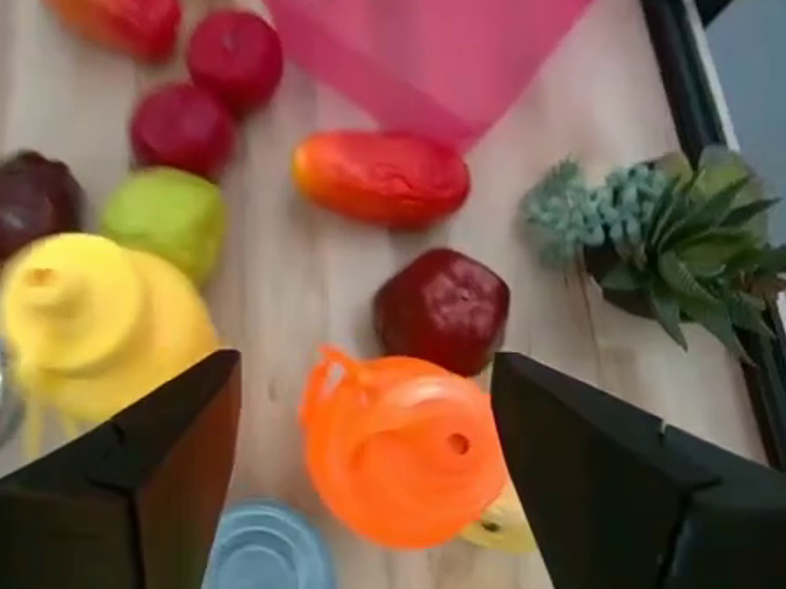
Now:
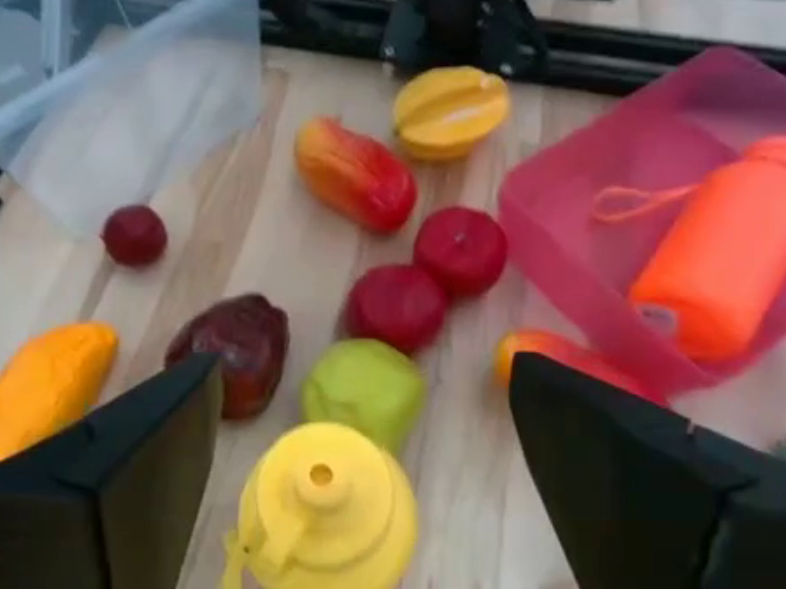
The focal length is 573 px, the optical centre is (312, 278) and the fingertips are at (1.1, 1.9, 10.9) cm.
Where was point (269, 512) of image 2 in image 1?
[12, 333]
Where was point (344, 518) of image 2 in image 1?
[87, 317]
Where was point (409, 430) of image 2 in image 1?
[220, 248]
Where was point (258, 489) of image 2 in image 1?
[5, 313]
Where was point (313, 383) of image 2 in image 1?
[104, 224]
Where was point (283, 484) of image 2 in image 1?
[19, 299]
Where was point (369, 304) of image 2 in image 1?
[148, 132]
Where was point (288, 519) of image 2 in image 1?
[29, 329]
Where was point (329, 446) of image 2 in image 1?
[63, 252]
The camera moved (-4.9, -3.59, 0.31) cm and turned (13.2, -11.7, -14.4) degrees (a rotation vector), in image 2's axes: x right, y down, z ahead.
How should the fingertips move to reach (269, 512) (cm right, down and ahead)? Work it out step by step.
Same point in image 1: (12, 333)
Lens distortion: small
Corrected for the turn = (12, 333) rotated by (-13.2, 11.7, 14.4) degrees = (121, 400)
Parallax in x = 121 - 269 = -148 px
Pixels from centre = 121 - 312 = -191 px
Depth = (focal length * move right - pixels from centre * move ahead) / parallax = (573 * (-4.9) - (-191) * 0.31) / (-148) = (-2807.7 - (-59.21)) / (-148) = -2748.49 / (-148) = 18.6 cm
Right of the camera = (x - centre x) * depth / focal length = (269 - 312) * 18.6 / 573 = -1.4 cm
Down from the camera = (y - centre y) * depth / focal length = (512 - 278) * 18.6 / 573 = 7.6 cm
Offset = (right, down, depth) - fingertips = (-1.4, 7.6, 18.6) - (1.1, 1.9, 10.9) = (-2.5, 5.7, 7.7) cm
Between the fingers? no
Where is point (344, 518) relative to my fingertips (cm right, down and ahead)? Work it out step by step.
Same point in image 1: (87, 317)
Lens distortion: small
Corrected for the turn = (87, 317) rotated by (-13.2, 11.7, 14.4) degrees = (189, 404)
Parallax in x = 189 - 344 = -155 px
Pixels from centre = 189 - 312 = -123 px
Depth = (focal length * move right - pixels from centre * move ahead) / parallax = (573 * (-4.9) - (-123) * 0.31) / (-155) = (-2807.7 - (-38.13)) / (-155) = -2769.57 / (-155) = 17.9 cm
Right of the camera = (x - centre x) * depth / focal length = (344 - 312) * 17.9 / 573 = 1.0 cm
Down from the camera = (y - centre y) * depth / focal length = (518 - 278) * 17.9 / 573 = 7.5 cm
Offset = (right, down, depth) - fingertips = (1.0, 7.5, 17.9) - (1.1, 1.9, 10.9) = (-0.1, 5.6, 7.0) cm
Between the fingers? no
